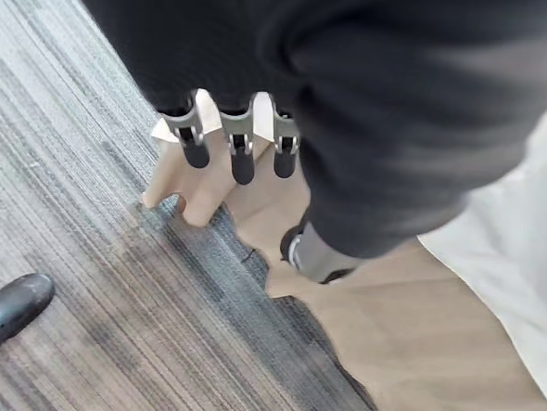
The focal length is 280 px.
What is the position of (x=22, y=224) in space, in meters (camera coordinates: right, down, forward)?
(-0.417, 0.031, 0.463)

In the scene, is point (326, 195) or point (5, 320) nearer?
point (326, 195)

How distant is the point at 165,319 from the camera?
20.17 inches

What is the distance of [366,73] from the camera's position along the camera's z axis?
1.73 inches

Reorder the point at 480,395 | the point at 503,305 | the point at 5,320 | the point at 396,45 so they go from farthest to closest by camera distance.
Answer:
the point at 5,320 > the point at 480,395 > the point at 503,305 > the point at 396,45

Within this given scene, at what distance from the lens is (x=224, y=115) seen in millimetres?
143

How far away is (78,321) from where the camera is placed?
45.8 centimetres

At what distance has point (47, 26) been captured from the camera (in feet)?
1.851

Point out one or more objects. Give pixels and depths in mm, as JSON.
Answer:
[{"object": "tan bed skirt", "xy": [198, 198], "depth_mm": 441}]

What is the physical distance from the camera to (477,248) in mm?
202

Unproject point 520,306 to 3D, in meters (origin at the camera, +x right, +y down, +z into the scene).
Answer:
(0.180, 0.074, 0.203)

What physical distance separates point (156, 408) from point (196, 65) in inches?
22.92

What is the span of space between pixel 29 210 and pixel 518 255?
0.644 meters

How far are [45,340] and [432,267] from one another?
1.823ft

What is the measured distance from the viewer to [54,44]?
0.559 m

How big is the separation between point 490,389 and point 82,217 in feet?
2.054

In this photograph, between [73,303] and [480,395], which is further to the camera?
[73,303]

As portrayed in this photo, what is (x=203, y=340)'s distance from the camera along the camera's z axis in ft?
1.742
